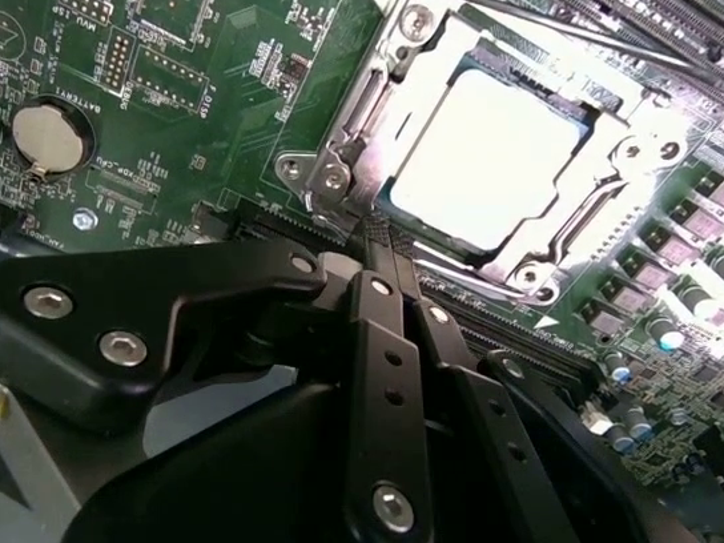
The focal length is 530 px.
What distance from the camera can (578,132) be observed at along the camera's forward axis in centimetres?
14.6

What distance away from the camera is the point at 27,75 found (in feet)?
0.472

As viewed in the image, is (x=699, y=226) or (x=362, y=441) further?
(x=699, y=226)

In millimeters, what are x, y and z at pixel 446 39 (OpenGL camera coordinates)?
(21, 58, -134)

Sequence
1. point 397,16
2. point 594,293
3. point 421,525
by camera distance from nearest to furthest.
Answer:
point 421,525 → point 397,16 → point 594,293

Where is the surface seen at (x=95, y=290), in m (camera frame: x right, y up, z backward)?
(-0.040, -0.003, -0.077)

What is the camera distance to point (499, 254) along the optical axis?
16.5cm

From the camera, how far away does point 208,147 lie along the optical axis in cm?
15.5

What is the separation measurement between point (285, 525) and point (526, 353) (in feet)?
0.478

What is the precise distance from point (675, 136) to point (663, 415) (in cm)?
11.5

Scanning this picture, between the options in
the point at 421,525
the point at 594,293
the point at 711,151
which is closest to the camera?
the point at 421,525

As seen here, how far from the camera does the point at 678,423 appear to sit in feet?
0.687

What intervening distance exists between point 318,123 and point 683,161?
0.349ft

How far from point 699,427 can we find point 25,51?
26.8cm

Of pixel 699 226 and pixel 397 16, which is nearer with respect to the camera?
pixel 397 16

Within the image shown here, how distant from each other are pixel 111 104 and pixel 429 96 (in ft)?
0.294

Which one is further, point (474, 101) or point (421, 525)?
point (474, 101)

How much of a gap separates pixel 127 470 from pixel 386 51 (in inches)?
4.56

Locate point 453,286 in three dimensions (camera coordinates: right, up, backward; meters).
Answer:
(0.030, -0.005, -0.179)

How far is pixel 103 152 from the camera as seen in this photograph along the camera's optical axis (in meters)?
0.155

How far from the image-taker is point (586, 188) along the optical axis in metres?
0.155

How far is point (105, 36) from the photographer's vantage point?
13.9 centimetres

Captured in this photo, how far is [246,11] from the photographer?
0.137 m
